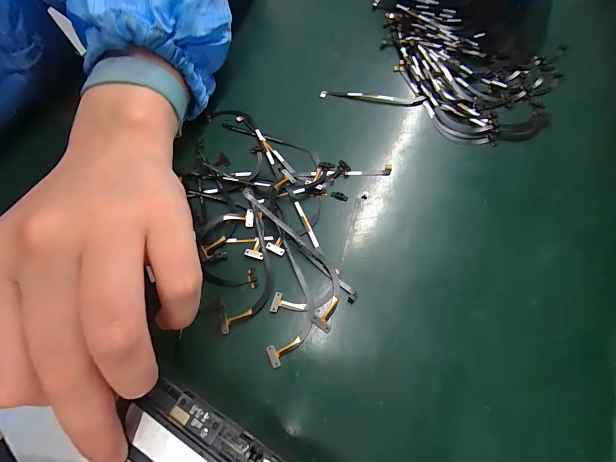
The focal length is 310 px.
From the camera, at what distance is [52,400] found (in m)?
0.10

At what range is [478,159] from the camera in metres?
0.20

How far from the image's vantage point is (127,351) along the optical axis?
9.6cm

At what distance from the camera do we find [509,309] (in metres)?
0.16

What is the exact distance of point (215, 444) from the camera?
121mm

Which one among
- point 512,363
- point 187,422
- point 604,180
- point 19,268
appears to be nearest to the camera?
point 19,268

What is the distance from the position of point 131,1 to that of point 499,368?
0.860 feet

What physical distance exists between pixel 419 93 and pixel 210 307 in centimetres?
19.6

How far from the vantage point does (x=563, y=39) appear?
0.23 m

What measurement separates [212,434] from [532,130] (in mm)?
248

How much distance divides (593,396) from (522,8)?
0.27 meters

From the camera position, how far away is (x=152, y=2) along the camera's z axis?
0.536 feet

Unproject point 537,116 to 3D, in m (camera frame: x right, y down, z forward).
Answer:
(0.152, -0.075, 0.207)

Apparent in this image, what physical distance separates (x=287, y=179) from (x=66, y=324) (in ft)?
0.42

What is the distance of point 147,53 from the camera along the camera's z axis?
0.543 ft

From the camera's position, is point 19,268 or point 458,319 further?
point 458,319

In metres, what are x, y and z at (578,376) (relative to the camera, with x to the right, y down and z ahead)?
(0.127, 0.068, 0.147)

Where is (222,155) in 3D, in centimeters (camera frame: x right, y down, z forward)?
(-5.7, -5.0, 20.6)

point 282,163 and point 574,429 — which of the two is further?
point 282,163

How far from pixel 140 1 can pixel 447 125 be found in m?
0.19

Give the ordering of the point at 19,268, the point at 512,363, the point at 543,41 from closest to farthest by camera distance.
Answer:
the point at 19,268 → the point at 512,363 → the point at 543,41

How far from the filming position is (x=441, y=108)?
0.21 m

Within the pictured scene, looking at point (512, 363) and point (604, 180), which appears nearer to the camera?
point (512, 363)
